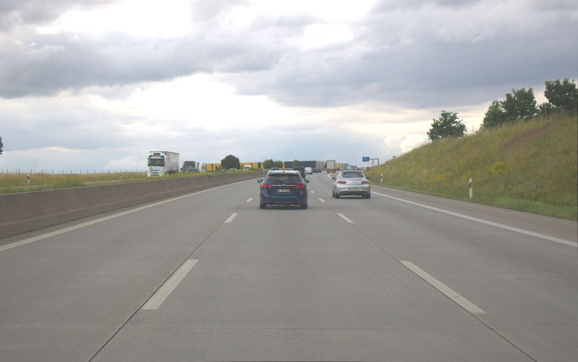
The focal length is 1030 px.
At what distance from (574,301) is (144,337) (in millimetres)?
5248

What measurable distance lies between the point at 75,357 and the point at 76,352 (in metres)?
0.13

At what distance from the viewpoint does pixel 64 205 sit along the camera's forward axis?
27.6 meters

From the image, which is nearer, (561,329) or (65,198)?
(561,329)

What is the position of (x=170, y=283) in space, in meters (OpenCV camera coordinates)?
(-1.52, 1.36, 13.40)

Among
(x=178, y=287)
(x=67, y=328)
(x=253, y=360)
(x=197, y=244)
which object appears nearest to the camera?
(x=253, y=360)

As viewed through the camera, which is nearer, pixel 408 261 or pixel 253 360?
pixel 253 360

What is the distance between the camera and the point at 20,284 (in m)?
13.3

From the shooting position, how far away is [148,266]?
15.5 m

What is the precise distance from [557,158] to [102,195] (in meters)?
33.3

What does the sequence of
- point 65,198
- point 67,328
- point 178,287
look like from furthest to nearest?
point 65,198 → point 178,287 → point 67,328

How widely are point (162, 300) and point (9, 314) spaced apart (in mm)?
1820

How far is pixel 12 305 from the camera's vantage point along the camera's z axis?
36.9 feet

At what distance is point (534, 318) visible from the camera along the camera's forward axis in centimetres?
1040

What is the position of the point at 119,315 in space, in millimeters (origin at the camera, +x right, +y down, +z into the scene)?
(-1705, 1388, 10485)

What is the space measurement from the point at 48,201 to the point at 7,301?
14.6m

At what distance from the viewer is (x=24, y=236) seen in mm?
22253

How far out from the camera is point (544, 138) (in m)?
70.1

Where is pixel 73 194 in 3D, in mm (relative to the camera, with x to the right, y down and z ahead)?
(-5995, 469, 28971)

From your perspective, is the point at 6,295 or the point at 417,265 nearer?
the point at 6,295

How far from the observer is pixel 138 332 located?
9436 mm

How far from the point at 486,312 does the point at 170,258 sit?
7269 millimetres

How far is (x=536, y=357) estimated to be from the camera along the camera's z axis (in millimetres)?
8343
